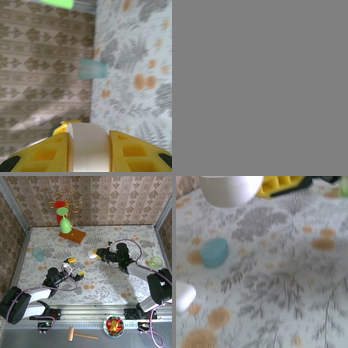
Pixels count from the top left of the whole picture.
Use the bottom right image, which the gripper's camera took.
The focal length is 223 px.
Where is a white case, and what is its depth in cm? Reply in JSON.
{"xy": [232, 179], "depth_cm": 13.5}
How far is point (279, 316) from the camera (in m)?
0.275
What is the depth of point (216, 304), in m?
0.304
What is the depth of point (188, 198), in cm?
66.6
